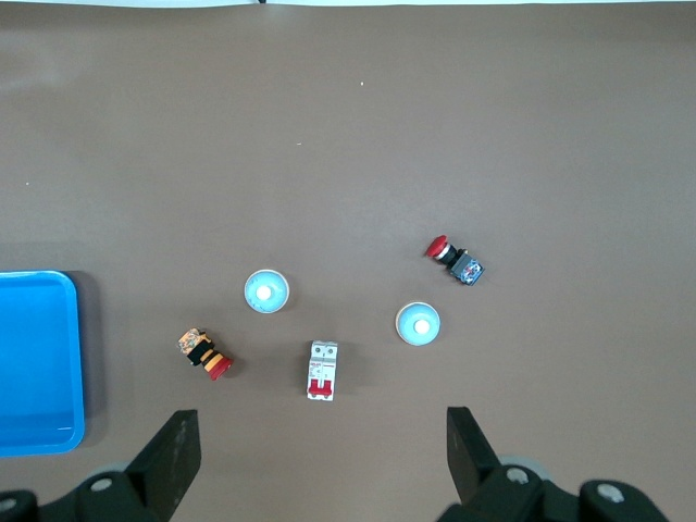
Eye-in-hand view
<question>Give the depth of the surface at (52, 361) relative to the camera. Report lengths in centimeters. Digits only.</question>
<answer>61.9</answer>
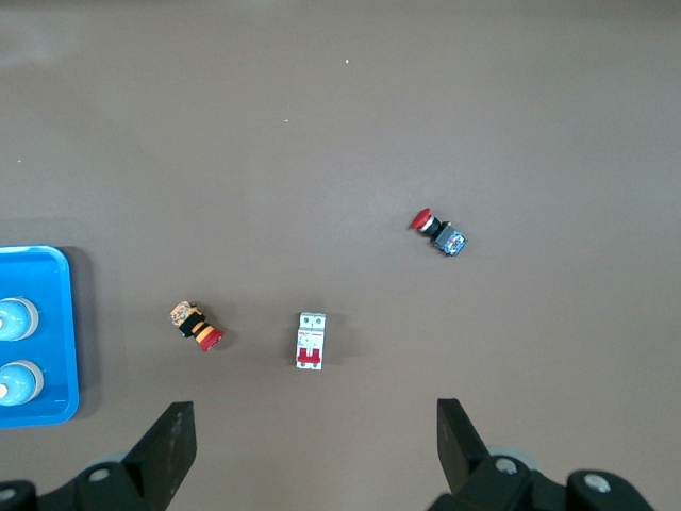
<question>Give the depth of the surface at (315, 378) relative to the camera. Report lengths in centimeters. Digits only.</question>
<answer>63.3</answer>
